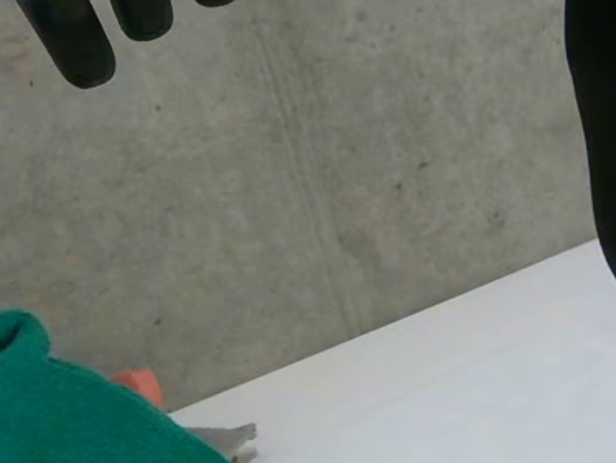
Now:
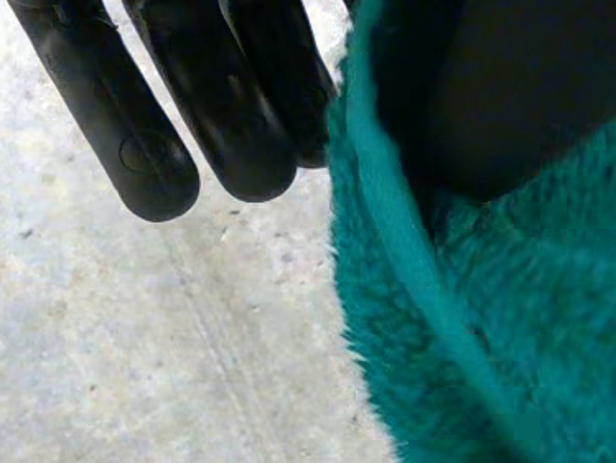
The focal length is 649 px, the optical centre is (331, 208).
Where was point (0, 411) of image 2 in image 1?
[72, 114]
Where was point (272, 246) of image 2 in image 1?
[348, 1]
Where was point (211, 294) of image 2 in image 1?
[281, 39]
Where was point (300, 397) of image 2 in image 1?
[351, 156]
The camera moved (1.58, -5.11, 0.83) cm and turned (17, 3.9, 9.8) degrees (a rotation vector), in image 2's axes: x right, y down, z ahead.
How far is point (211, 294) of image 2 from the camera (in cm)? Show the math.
Same point in image 1: (281, 39)
Lens distortion: small
With the camera's turn undone = (281, 39) rotated by (-17, -3.9, -9.8) degrees = (227, 248)
Shift in y = 248 - 294 = -46 px
Pixels from centre = 248 - 208 = 40 px
Depth = (focal length × move down - pixels from centre × move ahead) / shift = (649 × (-5.11) - 40 × 0.83) / (-46) = (-3316.39 - 33.2) / (-46) = -3349.59 / (-46) = 72.8 cm
